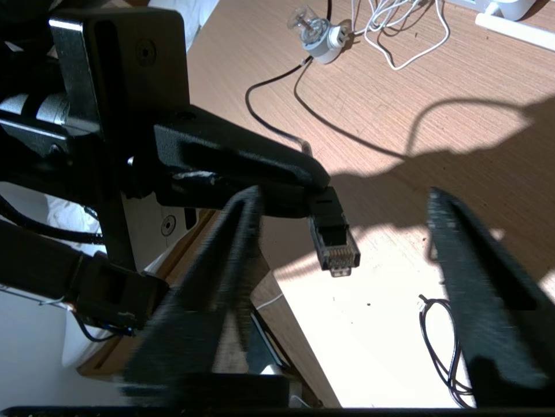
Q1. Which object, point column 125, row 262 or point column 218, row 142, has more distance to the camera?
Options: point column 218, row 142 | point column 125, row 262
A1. point column 125, row 262

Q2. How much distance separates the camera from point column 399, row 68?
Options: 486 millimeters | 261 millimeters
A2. 486 millimeters

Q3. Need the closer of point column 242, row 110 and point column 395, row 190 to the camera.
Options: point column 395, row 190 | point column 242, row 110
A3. point column 395, row 190

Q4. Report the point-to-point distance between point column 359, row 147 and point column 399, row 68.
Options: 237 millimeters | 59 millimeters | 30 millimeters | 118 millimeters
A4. 118 millimeters

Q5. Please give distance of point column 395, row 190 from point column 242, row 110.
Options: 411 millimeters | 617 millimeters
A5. 411 millimeters

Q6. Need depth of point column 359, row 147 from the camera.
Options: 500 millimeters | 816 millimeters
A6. 500 millimeters

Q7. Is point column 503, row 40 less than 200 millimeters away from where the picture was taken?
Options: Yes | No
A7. No

